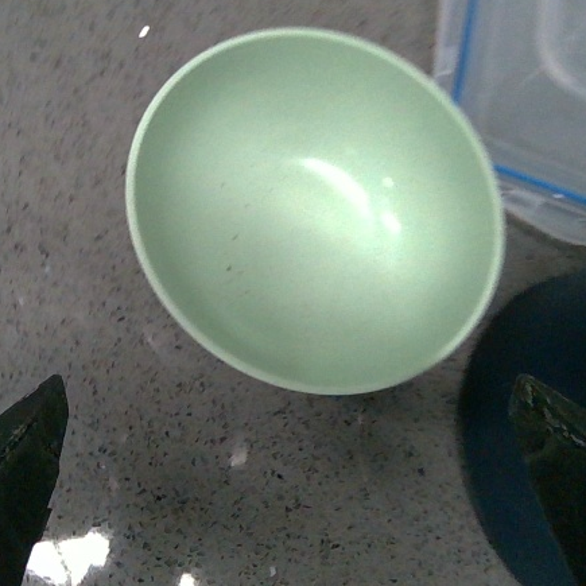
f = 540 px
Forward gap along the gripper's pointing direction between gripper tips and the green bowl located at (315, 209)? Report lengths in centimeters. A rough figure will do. 14
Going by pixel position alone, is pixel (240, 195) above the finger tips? yes
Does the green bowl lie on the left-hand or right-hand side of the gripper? right
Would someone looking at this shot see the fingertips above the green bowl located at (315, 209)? no
